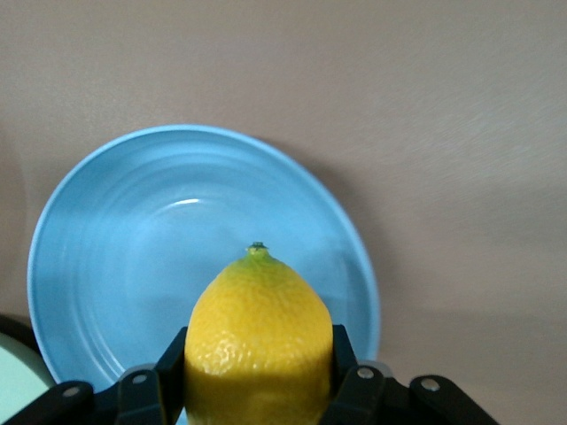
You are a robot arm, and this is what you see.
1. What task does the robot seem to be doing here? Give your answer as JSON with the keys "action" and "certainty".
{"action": "moving a piece of fruit to or from a plate", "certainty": "likely"}
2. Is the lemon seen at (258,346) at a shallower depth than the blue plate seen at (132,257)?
yes
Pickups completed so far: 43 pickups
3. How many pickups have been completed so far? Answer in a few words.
43 pickups
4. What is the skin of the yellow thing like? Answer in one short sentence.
It has a dimpled, slightly shiny skin that turns green near the tip.
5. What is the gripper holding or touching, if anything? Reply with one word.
Lemon
